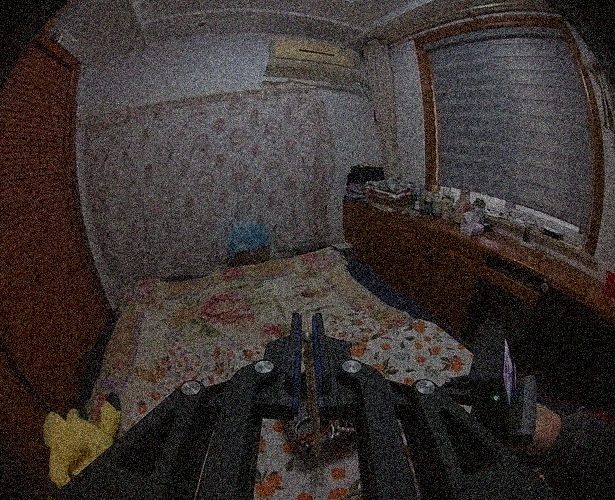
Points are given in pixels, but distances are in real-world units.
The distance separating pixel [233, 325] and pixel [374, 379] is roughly 992 millimeters.
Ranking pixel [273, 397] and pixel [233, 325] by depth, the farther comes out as pixel [233, 325].
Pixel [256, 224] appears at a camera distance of 2086 millimeters.
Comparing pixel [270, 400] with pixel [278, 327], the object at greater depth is pixel [278, 327].
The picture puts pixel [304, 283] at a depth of 1301 millimeters.
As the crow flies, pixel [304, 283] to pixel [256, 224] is 1009 millimeters.
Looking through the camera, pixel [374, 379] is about 71 millimeters away.
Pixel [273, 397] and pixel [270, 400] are 2 millimeters apart.
